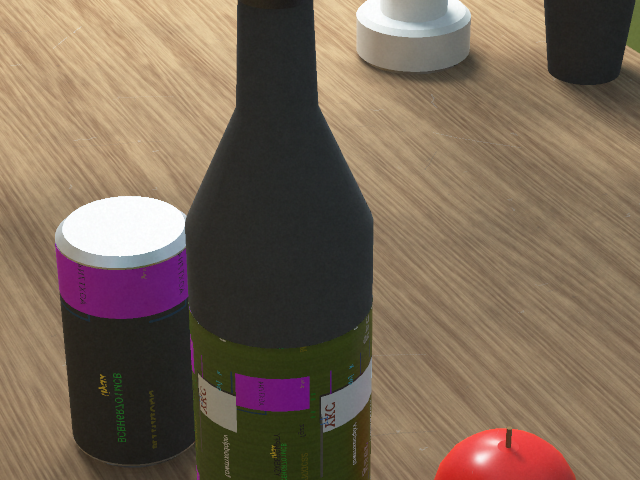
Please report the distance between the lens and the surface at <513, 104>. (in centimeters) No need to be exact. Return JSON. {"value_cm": 122}
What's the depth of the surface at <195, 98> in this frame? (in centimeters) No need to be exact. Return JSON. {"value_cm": 123}
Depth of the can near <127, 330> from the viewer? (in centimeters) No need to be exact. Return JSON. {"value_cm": 82}
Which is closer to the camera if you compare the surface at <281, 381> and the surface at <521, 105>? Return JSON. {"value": "surface at <281, 381>"}
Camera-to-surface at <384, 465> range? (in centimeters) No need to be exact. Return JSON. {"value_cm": 86}
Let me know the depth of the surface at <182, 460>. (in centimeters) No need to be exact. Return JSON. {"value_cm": 87}
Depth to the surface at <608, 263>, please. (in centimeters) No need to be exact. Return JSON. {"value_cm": 103}
